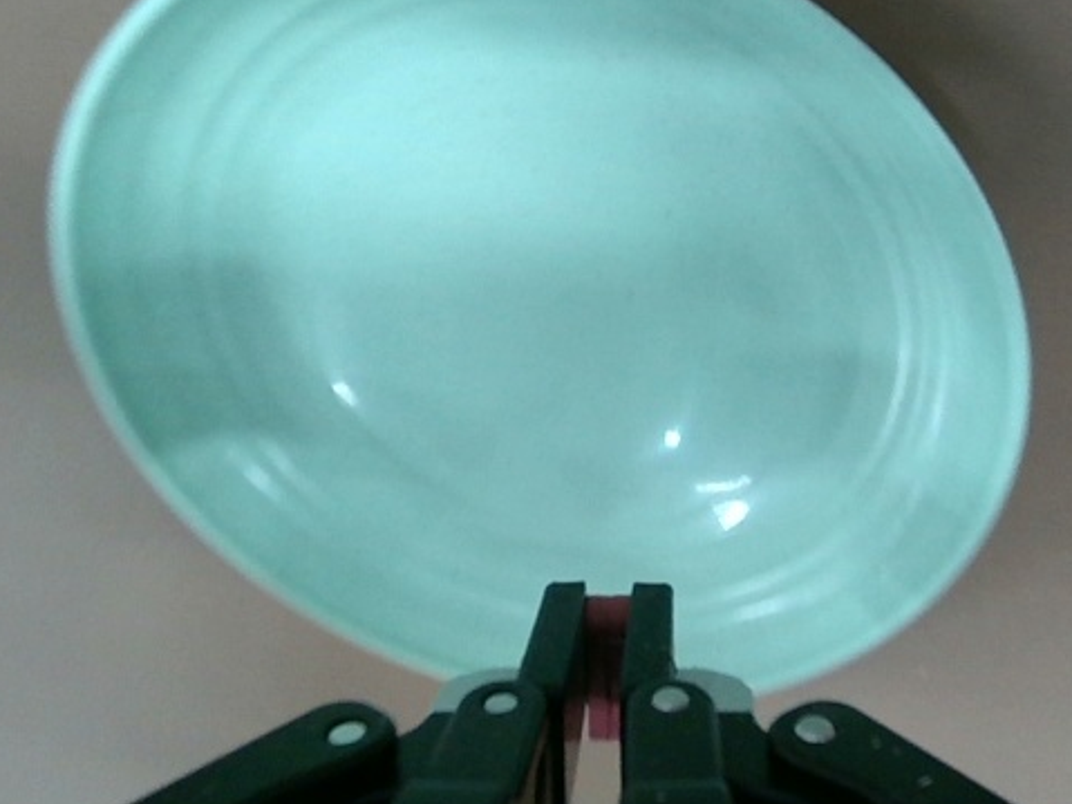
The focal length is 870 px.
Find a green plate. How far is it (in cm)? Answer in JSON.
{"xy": [506, 251], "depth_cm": 18.6}
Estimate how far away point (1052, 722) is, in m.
0.247
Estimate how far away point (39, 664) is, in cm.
30.9
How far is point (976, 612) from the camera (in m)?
0.228
